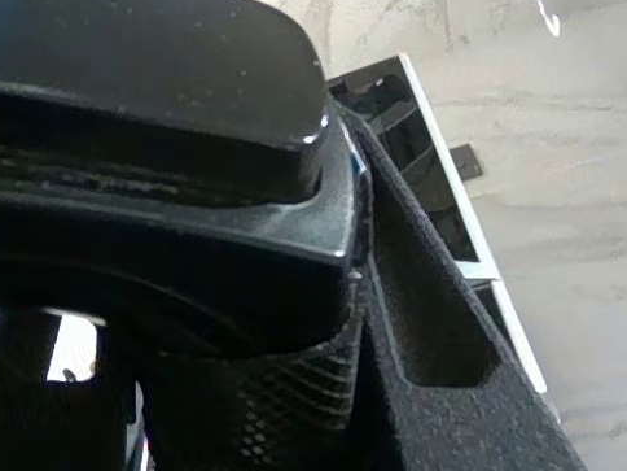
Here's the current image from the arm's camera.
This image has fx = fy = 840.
The surface at (571,221) and the surface at (527,219) are 0.06 metres apart.
The surface at (433,191) appears at a camera distance of 0.68 metres.
The surface at (527,219) lies at roughly 1.20 metres from the camera.
The camera is separated from the surface at (553,8) by 1.59 metres.
In camera coordinates, the surface at (571,221) has a depth of 1.17 metres.
The z-distance from the camera to the surface at (556,88) is 1.41 metres.
